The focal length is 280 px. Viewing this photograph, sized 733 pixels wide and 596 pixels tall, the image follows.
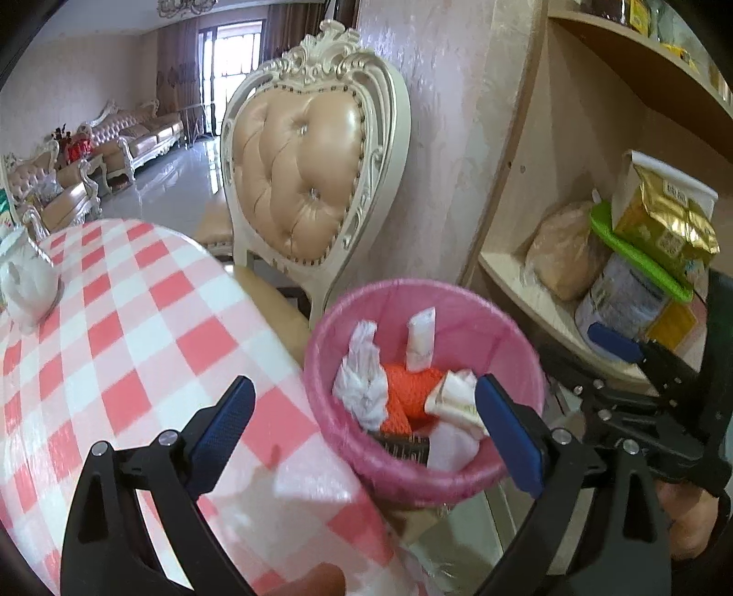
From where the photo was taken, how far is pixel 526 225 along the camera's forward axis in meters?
0.35

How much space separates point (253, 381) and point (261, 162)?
455mm

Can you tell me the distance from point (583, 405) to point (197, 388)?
294 mm

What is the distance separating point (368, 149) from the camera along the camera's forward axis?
1.249 ft

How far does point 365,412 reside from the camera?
1.034 ft

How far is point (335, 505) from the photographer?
0.544 feet

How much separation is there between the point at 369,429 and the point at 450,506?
0.626 feet

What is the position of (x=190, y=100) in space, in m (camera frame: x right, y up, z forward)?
(-3.133, 3.594, 3.342)

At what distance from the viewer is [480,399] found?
0.10 metres

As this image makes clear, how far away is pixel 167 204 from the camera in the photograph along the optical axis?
217.7cm

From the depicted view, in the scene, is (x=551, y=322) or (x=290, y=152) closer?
(x=551, y=322)

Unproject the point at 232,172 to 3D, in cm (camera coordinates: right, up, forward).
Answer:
(-34.6, 33.3, 61.6)

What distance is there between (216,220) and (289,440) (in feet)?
3.42

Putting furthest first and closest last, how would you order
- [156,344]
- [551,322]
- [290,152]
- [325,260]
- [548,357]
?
[325,260] → [290,152] → [551,322] → [156,344] → [548,357]

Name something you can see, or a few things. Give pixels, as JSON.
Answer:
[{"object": "checked tabletop", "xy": [113, 344]}]

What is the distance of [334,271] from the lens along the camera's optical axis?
0.52 metres

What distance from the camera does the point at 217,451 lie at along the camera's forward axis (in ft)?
0.24
